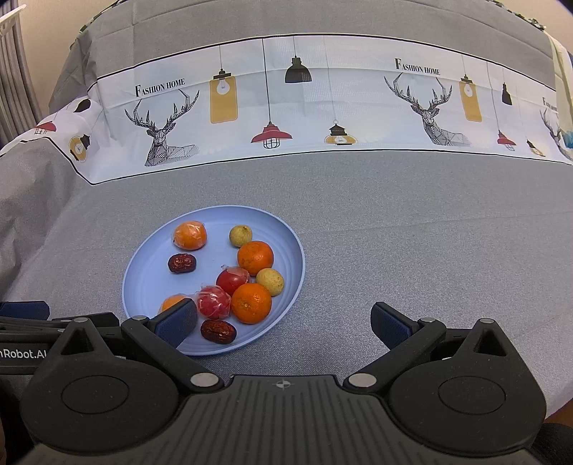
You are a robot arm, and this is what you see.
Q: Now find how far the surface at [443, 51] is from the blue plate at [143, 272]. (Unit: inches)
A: 31 inches
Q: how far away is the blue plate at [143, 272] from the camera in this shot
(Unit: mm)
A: 282 millimeters
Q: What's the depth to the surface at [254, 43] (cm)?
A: 48 centimeters
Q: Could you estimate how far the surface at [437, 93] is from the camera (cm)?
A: 50 centimeters
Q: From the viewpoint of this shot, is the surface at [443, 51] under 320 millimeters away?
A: Nope
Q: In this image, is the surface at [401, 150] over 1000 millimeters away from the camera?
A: Nope
